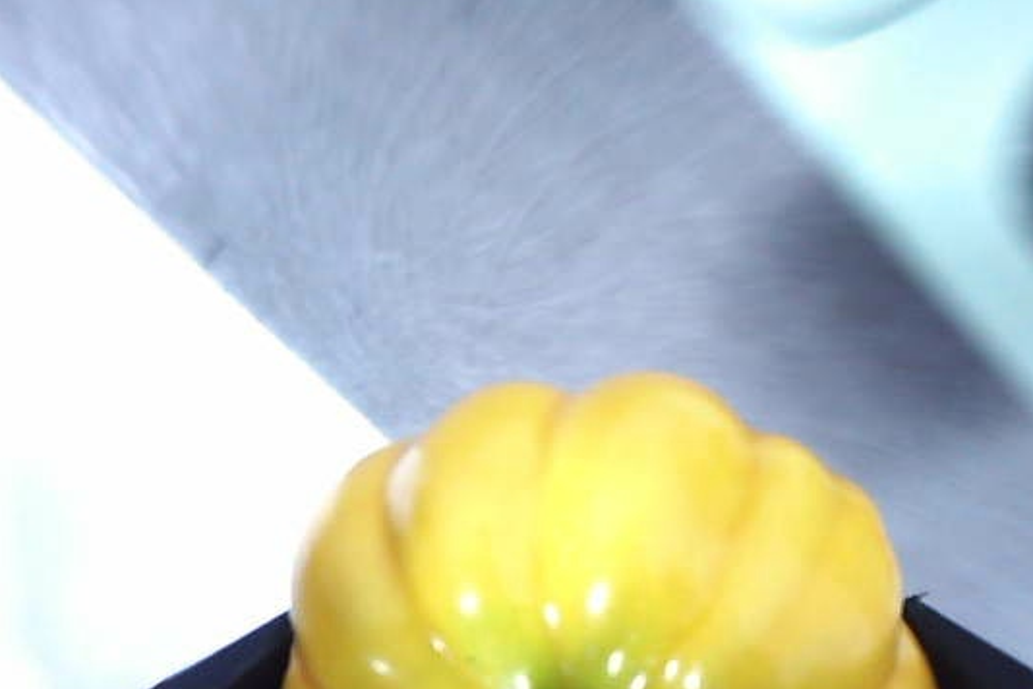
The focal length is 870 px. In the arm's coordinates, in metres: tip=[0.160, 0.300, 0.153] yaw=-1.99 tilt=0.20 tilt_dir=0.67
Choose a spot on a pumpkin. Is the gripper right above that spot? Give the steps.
Pumpkin: at (604, 631)
Where the gripper would land: (606, 634)
Gap right in the picture ≈ 0.004 m
Gap up in the picture ≈ 0.018 m
Picture right, in the arm's axes = (cos(yaw), sin(yaw)) = (cos(-1.99), sin(-1.99)) = (-0.407, -0.913)
Picture up, in the arm's axes = (-sin(yaw), cos(yaw)) = (0.913, -0.407)
Move = gap right × picture right + gap up × picture up = 0.004 × (-0.407, -0.913) + 0.018 × (0.913, -0.407) = (0.015, -0.011) m
Goal = tip + move = (0.160, 0.300) + (0.015, -0.011) = (0.175, 0.289) m
Distance to move = √(0.015² + (-0.011)²) = 0.019 m
Lined up (within 0.02 m)? 0.019 < 0.02, so yes
